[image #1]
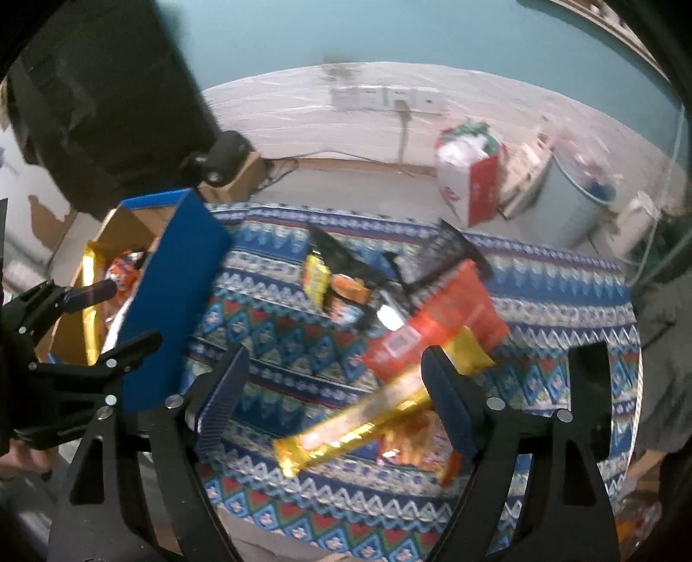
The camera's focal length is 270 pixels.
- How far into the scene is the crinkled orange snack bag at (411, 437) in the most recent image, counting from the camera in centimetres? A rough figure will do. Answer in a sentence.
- The camera depth at the crinkled orange snack bag at (411, 437) in the most recent image is 20 centimetres.
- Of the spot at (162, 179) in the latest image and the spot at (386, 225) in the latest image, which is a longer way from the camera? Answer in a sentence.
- Comparing how far the spot at (162, 179) in the latest image and the spot at (386, 225) in the latest image are from the camera, the farther is the spot at (162, 179) in the latest image.
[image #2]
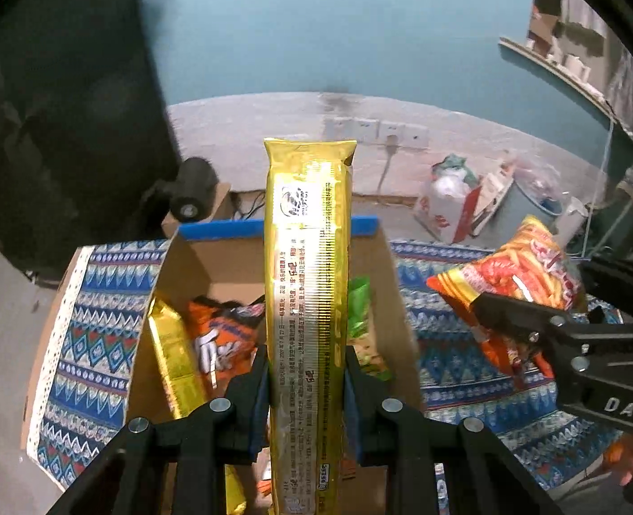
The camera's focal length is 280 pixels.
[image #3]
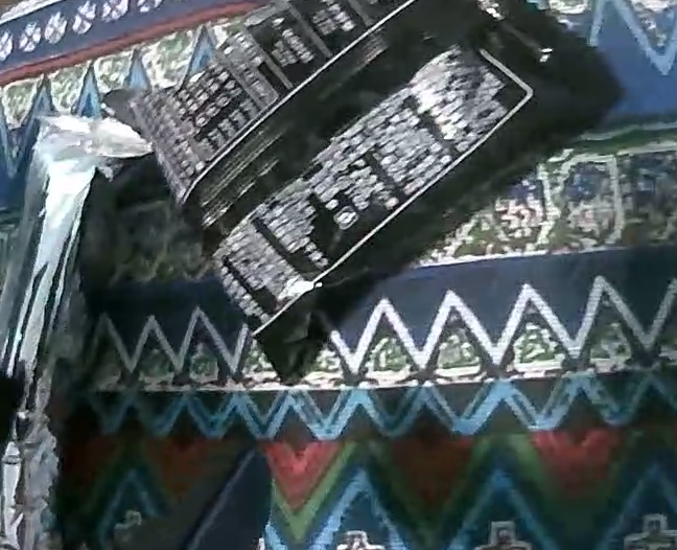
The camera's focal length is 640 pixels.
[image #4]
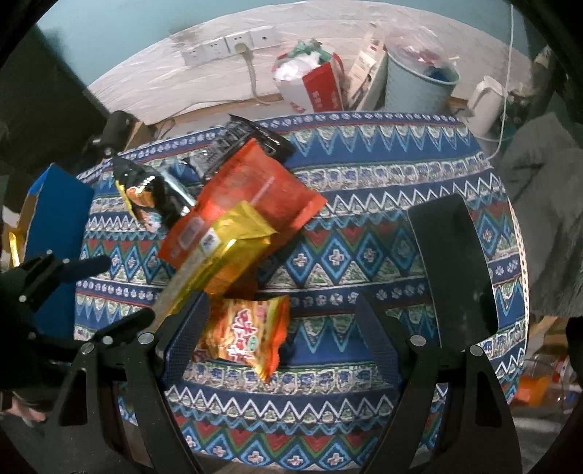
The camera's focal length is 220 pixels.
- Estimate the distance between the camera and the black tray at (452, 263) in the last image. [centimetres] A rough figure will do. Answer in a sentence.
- From the lens, the black tray at (452, 263) in the last image is about 17 centimetres away.
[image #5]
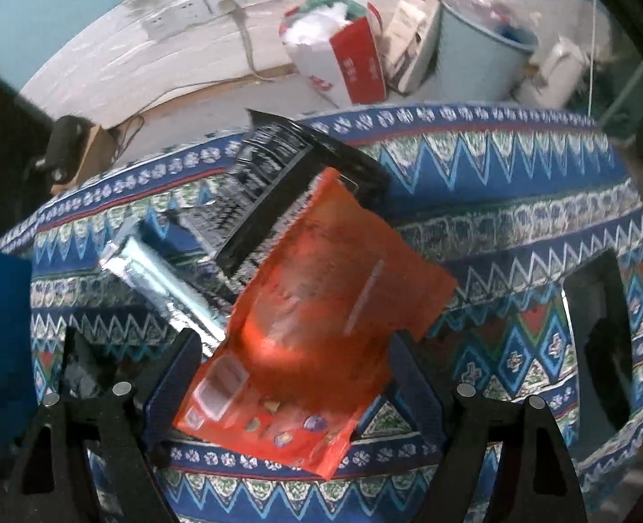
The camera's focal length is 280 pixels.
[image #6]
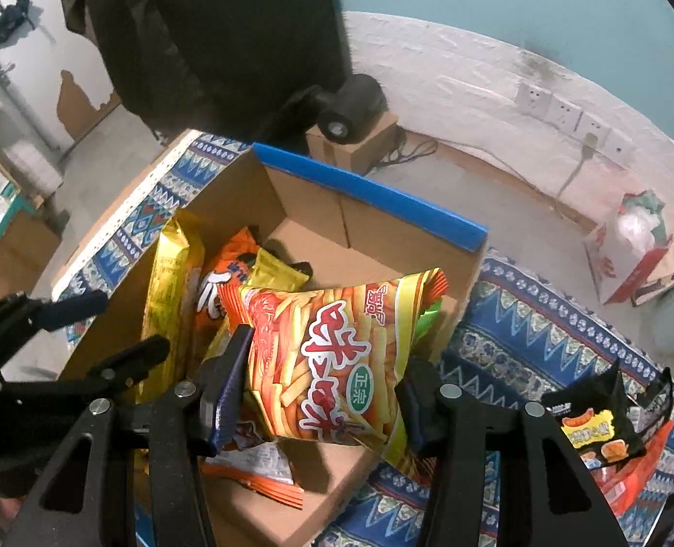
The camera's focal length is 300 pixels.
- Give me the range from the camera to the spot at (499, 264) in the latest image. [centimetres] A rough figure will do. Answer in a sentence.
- From the lens, the spot at (499, 264) in the latest image is about 26 centimetres away.
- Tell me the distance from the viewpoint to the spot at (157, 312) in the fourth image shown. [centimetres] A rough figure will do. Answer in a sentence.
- Relative to the camera, the spot at (157, 312) in the fourth image shown sits at a depth of 17 centimetres.
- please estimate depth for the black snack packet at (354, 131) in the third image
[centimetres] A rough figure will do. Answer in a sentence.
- The camera is separated from the black snack packet at (354, 131) in the third image by 14 centimetres.
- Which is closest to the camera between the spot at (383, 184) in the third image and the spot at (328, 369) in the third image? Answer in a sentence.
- Between the spot at (383, 184) in the third image and the spot at (328, 369) in the third image, the one closer to the camera is the spot at (383, 184) in the third image.
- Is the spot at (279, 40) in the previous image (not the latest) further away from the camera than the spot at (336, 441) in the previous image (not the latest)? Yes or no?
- Yes
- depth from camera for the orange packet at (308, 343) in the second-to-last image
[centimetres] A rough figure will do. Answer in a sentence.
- The distance from the camera to the orange packet at (308, 343) in the second-to-last image is 11 centimetres.
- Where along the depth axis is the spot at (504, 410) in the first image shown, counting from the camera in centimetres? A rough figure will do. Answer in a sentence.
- Looking through the camera, the spot at (504, 410) in the first image shown is about 7 centimetres away.
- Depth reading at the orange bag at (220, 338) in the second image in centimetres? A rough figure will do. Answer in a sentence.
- From where the picture was taken, the orange bag at (220, 338) in the second image is about 23 centimetres away.
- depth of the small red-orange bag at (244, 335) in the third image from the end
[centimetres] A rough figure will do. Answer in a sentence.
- The small red-orange bag at (244, 335) in the third image from the end appears at a camera distance of 16 centimetres.
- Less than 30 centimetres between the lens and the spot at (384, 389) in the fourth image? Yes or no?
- Yes
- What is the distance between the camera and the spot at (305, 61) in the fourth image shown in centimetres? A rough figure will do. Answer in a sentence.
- The range from the camera to the spot at (305, 61) in the fourth image shown is 49 centimetres.
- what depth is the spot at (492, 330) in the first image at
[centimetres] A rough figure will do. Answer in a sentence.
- The spot at (492, 330) in the first image is at a depth of 24 centimetres.
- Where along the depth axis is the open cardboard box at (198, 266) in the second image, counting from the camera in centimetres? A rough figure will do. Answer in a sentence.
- Relative to the camera, the open cardboard box at (198, 266) in the second image sits at a depth of 32 centimetres.
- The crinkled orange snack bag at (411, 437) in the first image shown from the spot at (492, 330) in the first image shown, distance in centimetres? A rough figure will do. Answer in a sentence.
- As the crow flies, the crinkled orange snack bag at (411, 437) in the first image shown to the spot at (492, 330) in the first image shown is 14 centimetres.
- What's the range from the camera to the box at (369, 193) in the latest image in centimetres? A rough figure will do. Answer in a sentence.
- The range from the camera to the box at (369, 193) in the latest image is 21 centimetres.
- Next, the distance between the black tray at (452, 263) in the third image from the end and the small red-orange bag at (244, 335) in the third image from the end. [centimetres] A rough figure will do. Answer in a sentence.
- The distance from the black tray at (452, 263) in the third image from the end to the small red-orange bag at (244, 335) in the third image from the end is 20 centimetres.
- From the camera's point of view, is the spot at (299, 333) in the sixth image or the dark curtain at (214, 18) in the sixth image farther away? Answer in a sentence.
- When the dark curtain at (214, 18) in the sixth image and the spot at (299, 333) in the sixth image are compared by camera distance, the farther is the dark curtain at (214, 18) in the sixth image.
